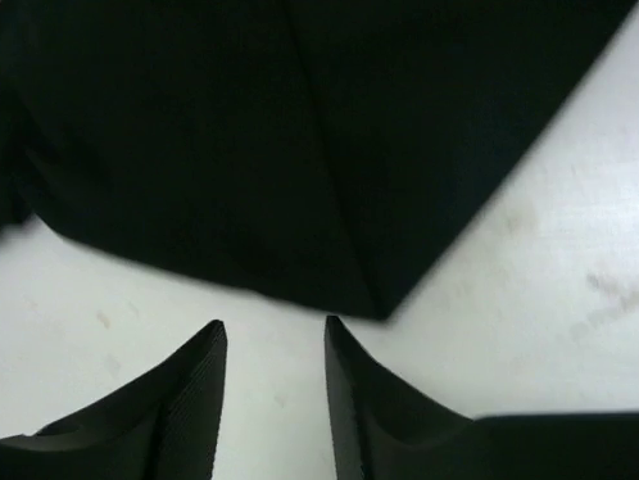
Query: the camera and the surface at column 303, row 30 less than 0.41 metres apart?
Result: yep
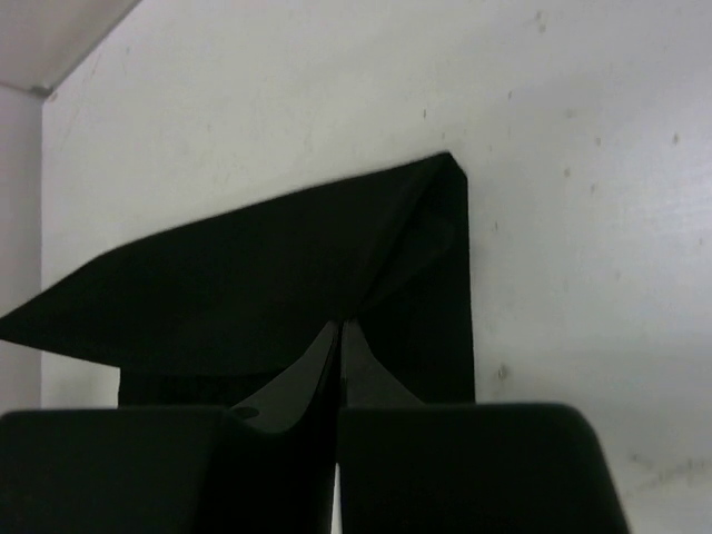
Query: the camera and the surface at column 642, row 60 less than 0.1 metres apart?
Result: nope
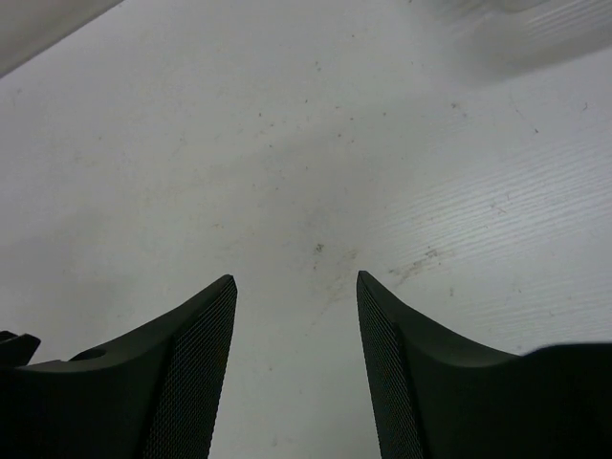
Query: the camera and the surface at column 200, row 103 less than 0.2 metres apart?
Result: nope
